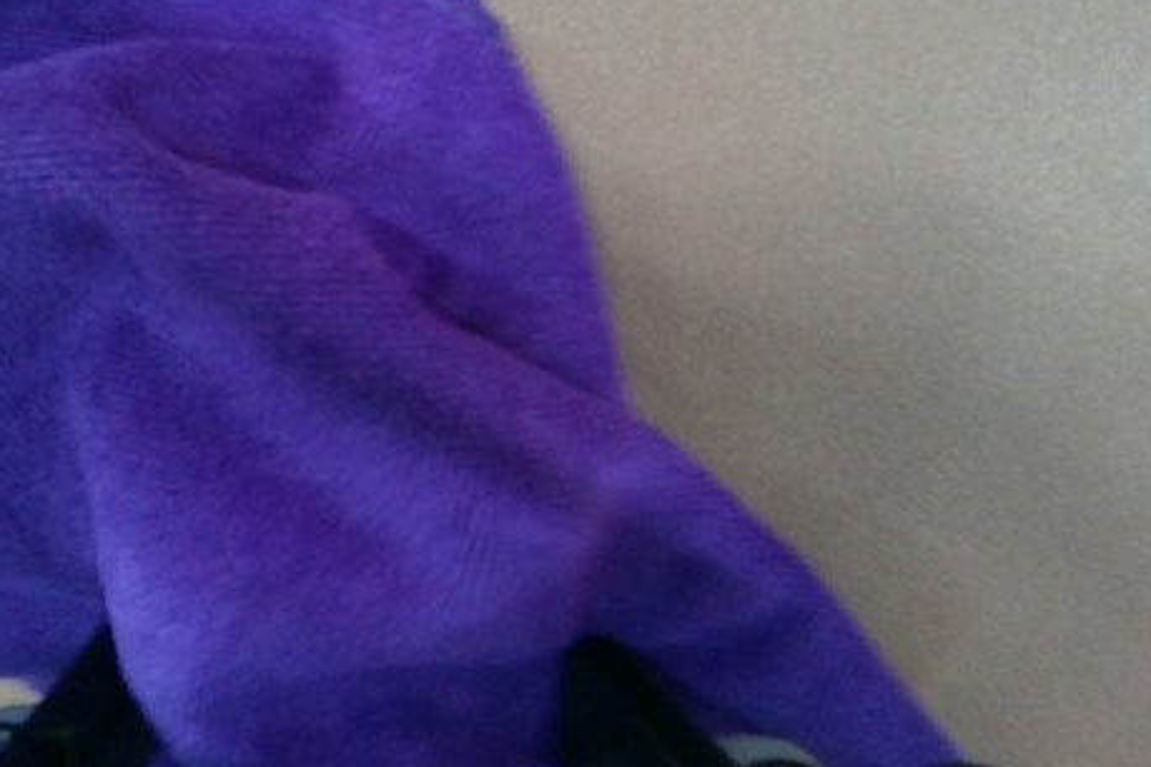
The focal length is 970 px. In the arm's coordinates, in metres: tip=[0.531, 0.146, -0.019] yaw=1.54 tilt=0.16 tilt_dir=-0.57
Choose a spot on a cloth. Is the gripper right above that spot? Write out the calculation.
Cloth: at (116, 264)
Going straight down, the gripper lands at: (378, 647)
Gap right in the picture ~ -0.020 m
Gap up in the picture ~ 0.076 m
Picture right, in the arm's axes = (cos(yaw), sin(yaw)) = (cos(1.54), sin(1.54)) = (0.031, 1.000)
Picture up, in the arm's axes = (-sin(yaw), cos(yaw)) = (-1.000, 0.031)
Move = gap right * picture right + gap up * picture up = -0.020 * (0.031, 1.000) + 0.076 * (-1.000, 0.031) = (-0.077, -0.018) m
New position = tip + move = (0.531, 0.146) + (-0.077, -0.018) = (0.454, 0.128) m
Length of the move = sqrt((-0.077)**2 + (-0.018)**2) = 0.079 m
Lined up (within 0.02 m)? 0.079 >= 0.02, so no
